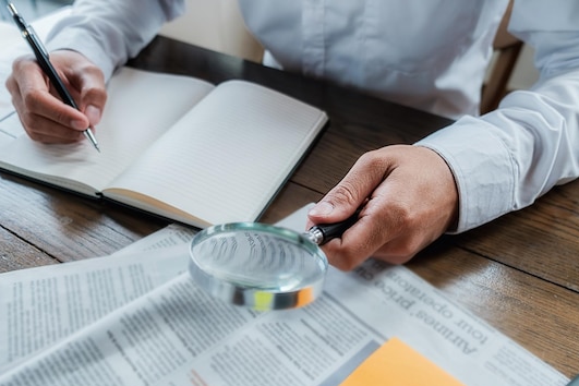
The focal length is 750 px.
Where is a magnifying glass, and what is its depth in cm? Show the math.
Location: (263, 262)
Opposite edges: (189, 266), (326, 260)
Size in pixels = sqrt((326 - 189)^2 + (266 - 260)^2) = 137 px
Real size: about 8.0 cm
Distance from the camera = focal length * real size / size in pixels = 750 * 8.0 / 137 = 43.8 cm
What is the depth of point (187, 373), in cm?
47.8
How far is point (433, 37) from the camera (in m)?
0.695
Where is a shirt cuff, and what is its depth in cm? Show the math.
Location: (477, 169)
Opposite edges: (459, 120), (494, 218)
Size in pixels = sqrt((494 - 459)^2 + (218 - 120)^2) = 104 px
Real size: about 7.6 cm
Distance from the camera = focal length * real size / size in pixels = 750 * 7.6 / 104 = 54.8 cm
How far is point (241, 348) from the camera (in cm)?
49.2
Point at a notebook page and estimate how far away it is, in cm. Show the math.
Location: (113, 133)
Opposite edges: (17, 172), (203, 81)
Size in pixels = sqrt((203 - 17)^2 + (172 - 81)^2) = 207 px
Real size: about 17.4 cm
Distance from the camera = focal length * real size / size in pixels = 750 * 17.4 / 207 = 63.0 cm
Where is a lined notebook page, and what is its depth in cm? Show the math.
Location: (227, 153)
Opposite edges: (111, 196), (321, 111)
Size in pixels = sqrt((321 - 111)^2 + (196 - 111)^2) = 227 px
Real size: about 17.9 cm
Distance from the camera = focal length * real size / size in pixels = 750 * 17.9 / 227 = 59.1 cm
